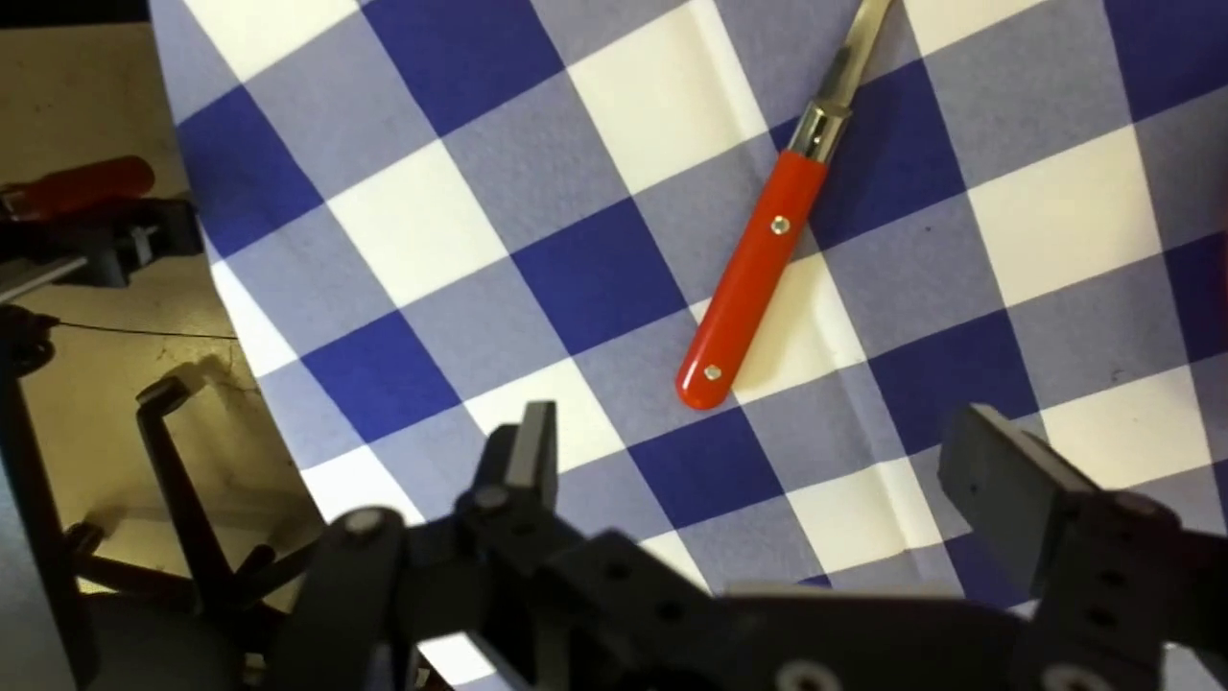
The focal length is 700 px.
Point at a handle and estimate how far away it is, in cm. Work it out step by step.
Position in the image: (791, 190)
Edges: (692, 406), (806, 159)
Span in the image = √((806 - 692)² + (406 - 159)²) = 272 px
True span ≈ 8.6 cm
Distance = focal length · true span / span in the image = 700 · 8.6 / 272 = 22.1 cm
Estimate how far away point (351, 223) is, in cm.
23.0
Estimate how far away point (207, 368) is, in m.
1.260
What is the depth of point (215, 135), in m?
0.222
